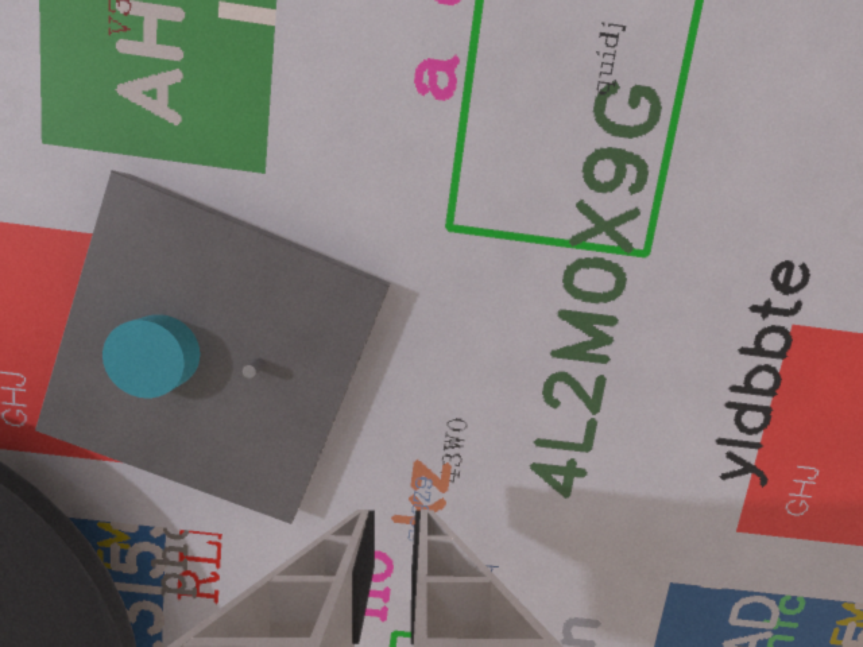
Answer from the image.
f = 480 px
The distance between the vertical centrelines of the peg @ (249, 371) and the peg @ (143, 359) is 4 centimeters.
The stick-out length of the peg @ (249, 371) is 1 centimeter.
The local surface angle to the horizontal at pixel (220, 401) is 0°.
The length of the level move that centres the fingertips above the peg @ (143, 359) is 10 centimeters.
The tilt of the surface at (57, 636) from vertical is 90°.
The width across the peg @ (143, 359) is 3 centimeters.
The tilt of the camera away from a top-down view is 11°.
